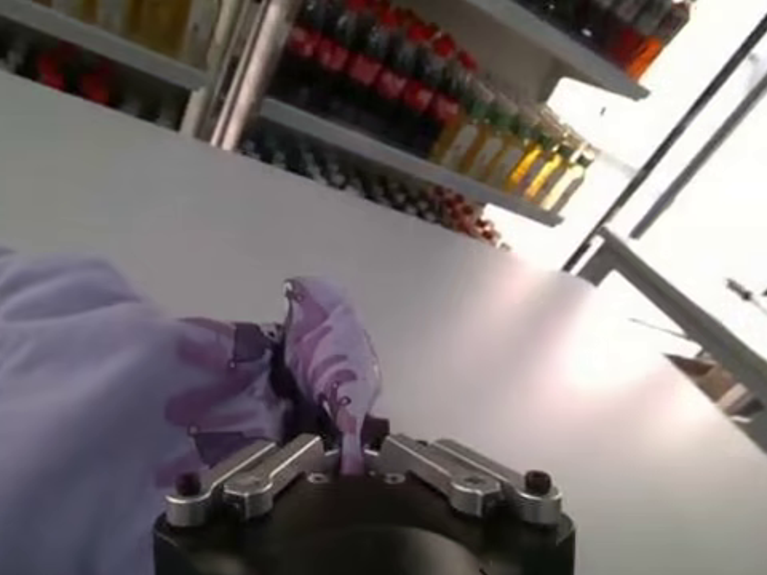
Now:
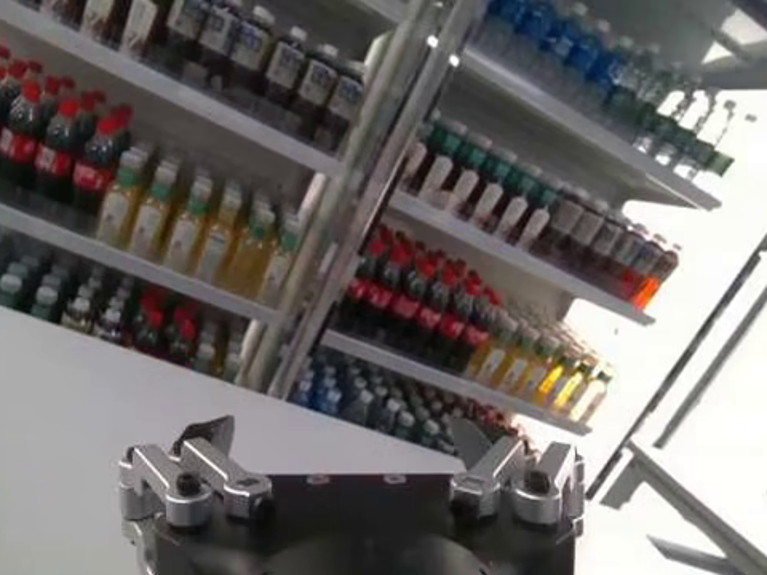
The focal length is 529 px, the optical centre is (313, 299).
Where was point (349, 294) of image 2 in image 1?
[291, 49]
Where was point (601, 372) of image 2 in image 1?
[581, 156]
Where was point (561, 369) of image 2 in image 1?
[538, 152]
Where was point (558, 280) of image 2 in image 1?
[545, 39]
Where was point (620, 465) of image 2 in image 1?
[590, 251]
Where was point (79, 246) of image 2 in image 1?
out of view
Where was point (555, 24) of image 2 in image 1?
out of view
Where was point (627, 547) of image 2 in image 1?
[592, 312]
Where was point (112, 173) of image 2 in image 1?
out of view
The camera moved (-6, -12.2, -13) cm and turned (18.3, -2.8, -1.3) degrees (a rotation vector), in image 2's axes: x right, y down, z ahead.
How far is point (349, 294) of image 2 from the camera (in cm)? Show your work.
Match in image 1: (291, 49)
Lens distortion: small
Without the rotation = (291, 49) rotated by (-18.3, 2.8, 1.3) degrees = (321, 234)
Disparity in y = 234 - 294 = -60 px
Pixels from centre = 234 - 299 = -65 px
Depth = (focal length * move down - pixels from centre * move ahead) / disparity = (529 * (-12.2) - (-65) * (-13)) / (-60) = (-6453.8 - 845) / (-60) = -7298.8 / (-60) = 121.6 cm
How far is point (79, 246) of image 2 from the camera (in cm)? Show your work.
Match in image 1: out of view, so can't triangulate
Depth by eye ≈ 107.8 cm
